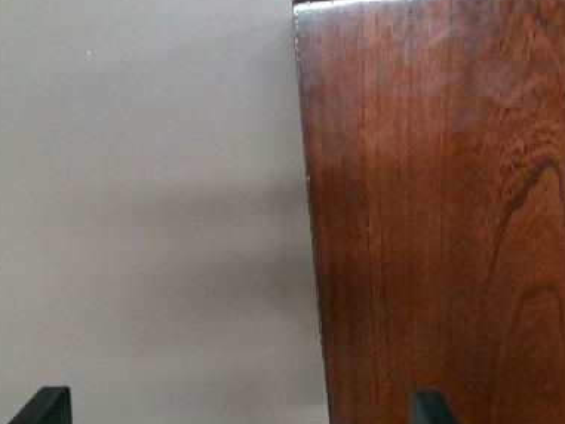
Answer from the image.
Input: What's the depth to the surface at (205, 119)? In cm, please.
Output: 57.0 cm
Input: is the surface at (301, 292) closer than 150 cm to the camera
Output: yes
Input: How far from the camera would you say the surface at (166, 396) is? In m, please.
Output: 0.653 m
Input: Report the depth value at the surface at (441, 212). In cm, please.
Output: 38.0 cm
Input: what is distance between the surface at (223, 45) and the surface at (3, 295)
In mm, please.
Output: 359 mm
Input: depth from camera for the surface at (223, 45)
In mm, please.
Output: 551 mm
